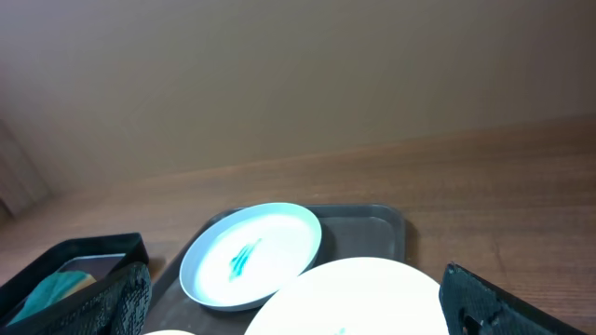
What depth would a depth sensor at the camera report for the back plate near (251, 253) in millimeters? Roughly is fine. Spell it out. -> Three hundred ninety-nine millimetres.
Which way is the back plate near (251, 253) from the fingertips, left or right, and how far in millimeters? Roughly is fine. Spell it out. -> Left by fifty-nine millimetres.
